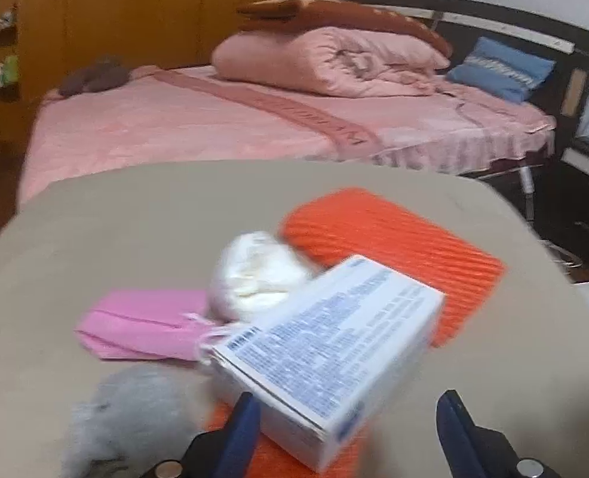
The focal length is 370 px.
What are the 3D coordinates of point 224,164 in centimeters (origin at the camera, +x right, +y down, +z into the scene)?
(-7.9, -8.4, 39.9)

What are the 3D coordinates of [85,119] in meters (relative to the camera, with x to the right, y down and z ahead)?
(-0.597, -0.361, 0.883)

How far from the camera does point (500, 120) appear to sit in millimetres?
1152

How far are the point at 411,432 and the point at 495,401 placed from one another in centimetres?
5.4

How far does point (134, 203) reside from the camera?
0.323 m

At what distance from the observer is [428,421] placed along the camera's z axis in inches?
5.82

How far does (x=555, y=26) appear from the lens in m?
1.224

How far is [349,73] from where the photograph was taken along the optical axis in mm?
1037

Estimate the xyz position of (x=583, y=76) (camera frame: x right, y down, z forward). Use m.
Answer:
(1.270, -0.846, 1.190)

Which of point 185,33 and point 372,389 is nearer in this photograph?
point 372,389

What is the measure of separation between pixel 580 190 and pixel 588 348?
1.345 m

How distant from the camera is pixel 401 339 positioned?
136mm

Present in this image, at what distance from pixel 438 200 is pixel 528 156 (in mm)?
1229

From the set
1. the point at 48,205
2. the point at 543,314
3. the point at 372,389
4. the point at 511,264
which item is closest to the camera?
the point at 372,389

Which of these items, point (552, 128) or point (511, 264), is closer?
point (511, 264)

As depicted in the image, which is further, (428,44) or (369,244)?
(428,44)

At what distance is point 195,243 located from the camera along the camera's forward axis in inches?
10.51

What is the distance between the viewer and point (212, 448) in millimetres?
79

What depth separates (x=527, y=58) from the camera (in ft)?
4.367

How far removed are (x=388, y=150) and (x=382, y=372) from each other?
734 mm

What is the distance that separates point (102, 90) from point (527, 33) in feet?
6.457

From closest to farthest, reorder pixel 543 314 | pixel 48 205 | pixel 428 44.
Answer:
pixel 543 314 < pixel 48 205 < pixel 428 44

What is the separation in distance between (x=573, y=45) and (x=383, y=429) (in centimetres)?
192.7
